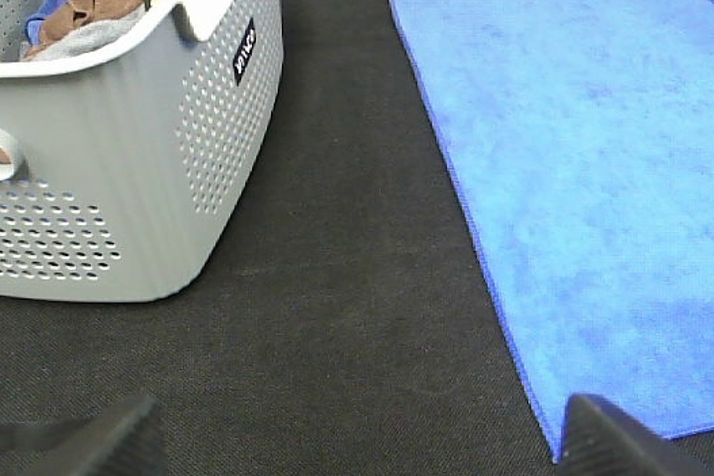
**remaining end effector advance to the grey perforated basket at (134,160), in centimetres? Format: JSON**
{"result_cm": 25.5}

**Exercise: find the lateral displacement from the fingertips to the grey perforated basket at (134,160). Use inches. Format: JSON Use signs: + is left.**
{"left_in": 4.6}

